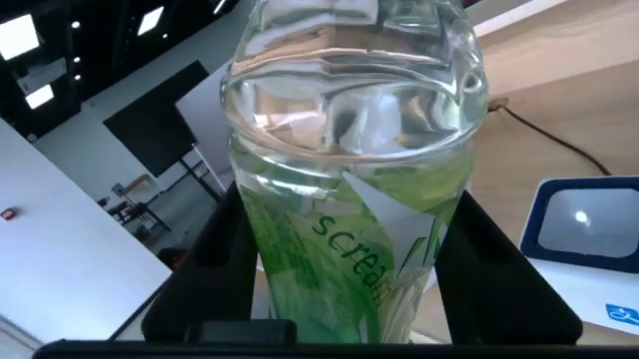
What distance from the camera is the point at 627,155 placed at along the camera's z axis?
0.38m

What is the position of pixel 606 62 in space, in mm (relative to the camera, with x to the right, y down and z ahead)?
(465, -189, 519)

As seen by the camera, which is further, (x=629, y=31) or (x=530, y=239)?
(x=629, y=31)

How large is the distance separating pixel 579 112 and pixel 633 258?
33.6 cm

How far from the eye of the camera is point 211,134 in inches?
44.44

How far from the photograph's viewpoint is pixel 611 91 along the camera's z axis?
473 millimetres

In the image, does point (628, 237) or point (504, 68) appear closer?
point (628, 237)

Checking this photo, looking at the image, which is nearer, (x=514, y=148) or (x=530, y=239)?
(x=530, y=239)

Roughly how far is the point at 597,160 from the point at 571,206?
0.574 feet

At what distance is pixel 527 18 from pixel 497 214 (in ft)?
1.18

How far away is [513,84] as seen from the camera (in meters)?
0.64

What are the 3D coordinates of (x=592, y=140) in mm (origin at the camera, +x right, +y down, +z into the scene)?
(365, -53, 428)

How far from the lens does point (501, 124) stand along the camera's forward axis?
1.896ft

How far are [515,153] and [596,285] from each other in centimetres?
30.2

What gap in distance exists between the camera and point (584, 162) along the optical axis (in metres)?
0.41

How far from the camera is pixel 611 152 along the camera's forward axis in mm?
397

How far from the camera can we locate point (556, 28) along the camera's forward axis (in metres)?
0.53
